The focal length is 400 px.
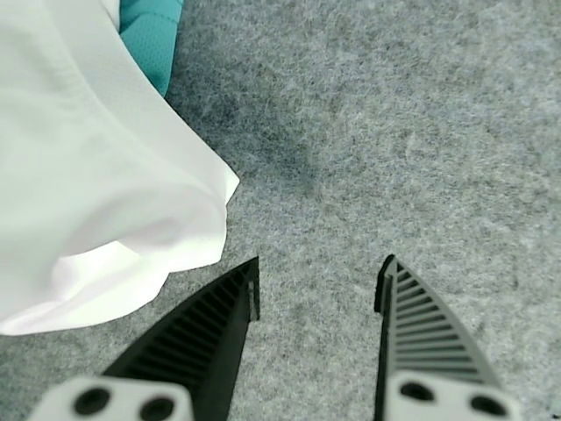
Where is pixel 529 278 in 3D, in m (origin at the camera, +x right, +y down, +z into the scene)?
(0.102, 0.029, 0.159)

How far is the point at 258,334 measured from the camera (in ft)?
0.532

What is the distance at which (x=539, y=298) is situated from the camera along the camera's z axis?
0.162 m

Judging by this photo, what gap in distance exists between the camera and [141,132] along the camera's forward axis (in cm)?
11.2

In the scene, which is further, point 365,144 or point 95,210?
point 365,144

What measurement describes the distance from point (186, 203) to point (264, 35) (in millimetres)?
63

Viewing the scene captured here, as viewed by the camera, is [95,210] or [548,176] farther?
[548,176]

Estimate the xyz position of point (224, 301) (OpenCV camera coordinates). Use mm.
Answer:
(-14, 26, 110)

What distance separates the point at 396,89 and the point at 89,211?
0.105m

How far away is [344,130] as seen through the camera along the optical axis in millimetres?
142

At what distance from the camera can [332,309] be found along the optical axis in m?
0.160

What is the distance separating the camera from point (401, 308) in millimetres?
101

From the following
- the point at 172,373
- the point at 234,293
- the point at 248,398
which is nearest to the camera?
the point at 172,373

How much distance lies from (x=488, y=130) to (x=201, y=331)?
4.68 inches

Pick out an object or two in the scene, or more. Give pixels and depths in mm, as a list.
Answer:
- crumpled white shirt (88, 175): 104 mm
- teal shirt (150, 36): 122 mm

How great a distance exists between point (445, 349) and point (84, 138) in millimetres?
102

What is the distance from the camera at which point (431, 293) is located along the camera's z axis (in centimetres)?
10.6

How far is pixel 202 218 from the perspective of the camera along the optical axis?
0.117m
